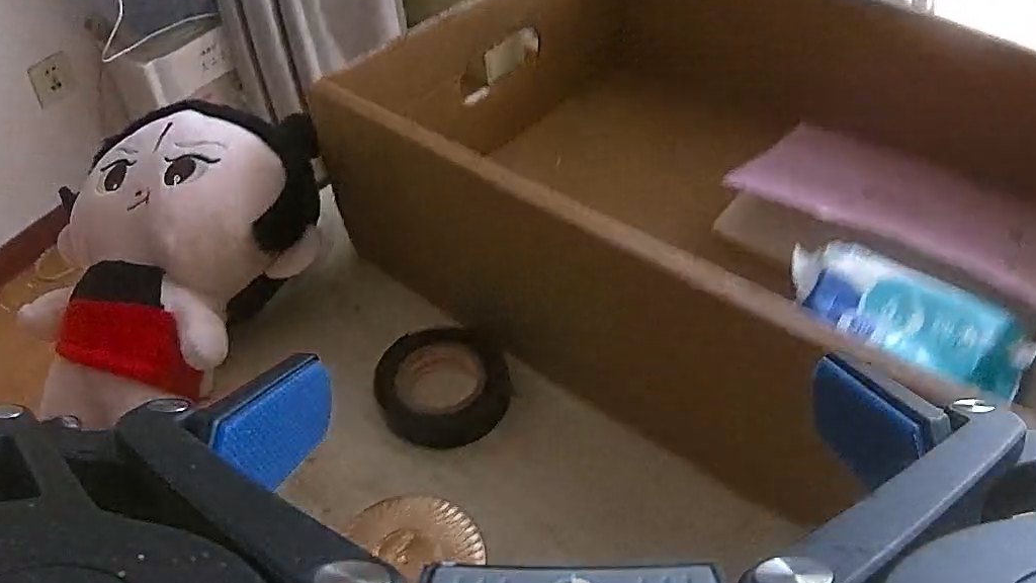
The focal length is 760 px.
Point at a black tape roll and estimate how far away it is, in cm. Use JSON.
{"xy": [453, 422], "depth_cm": 33.1}
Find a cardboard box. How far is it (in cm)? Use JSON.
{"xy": [593, 257], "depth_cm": 28.8}
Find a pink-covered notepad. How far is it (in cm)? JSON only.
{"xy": [925, 216], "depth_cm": 40.8}
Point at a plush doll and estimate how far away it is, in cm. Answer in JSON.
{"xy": [194, 212], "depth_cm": 33.6}
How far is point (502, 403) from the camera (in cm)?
34.4
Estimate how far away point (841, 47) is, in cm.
47.2
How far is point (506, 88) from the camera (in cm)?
50.6
